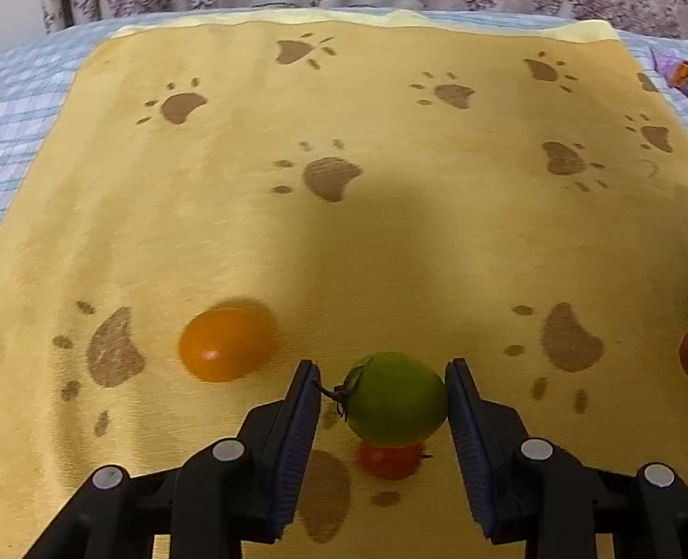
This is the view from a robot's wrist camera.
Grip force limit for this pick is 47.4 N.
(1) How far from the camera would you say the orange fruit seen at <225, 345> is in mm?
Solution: 182 mm
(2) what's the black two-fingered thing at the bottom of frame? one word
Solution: Gripper
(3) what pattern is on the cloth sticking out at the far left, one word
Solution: Checked
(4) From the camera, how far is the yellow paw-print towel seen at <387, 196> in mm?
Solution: 268 mm
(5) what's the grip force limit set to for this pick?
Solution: 47.4 N
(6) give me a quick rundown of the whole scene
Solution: A black two-finger gripper is at a round green fruit with a dark stem, over a yellow cloth with brown prints. An orange fruit sits to the left, a small red one is below the green one, and part of another red item shows at the right edge. A blue and white cloth lies underneath, with patterned fabric at the back.
